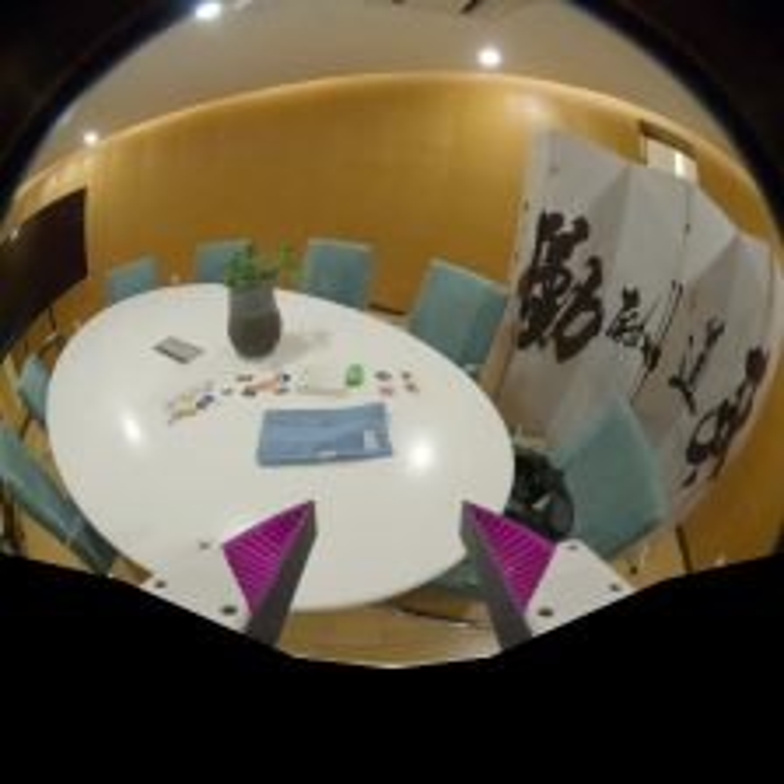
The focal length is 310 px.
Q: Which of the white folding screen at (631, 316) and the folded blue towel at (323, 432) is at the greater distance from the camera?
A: white folding screen
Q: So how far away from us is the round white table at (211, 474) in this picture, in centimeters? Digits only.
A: 63.0
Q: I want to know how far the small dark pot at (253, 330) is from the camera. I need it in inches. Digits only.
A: 37.3
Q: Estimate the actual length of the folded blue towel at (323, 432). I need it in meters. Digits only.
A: 0.328
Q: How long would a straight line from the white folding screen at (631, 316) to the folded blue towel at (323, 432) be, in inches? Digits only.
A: 55.5
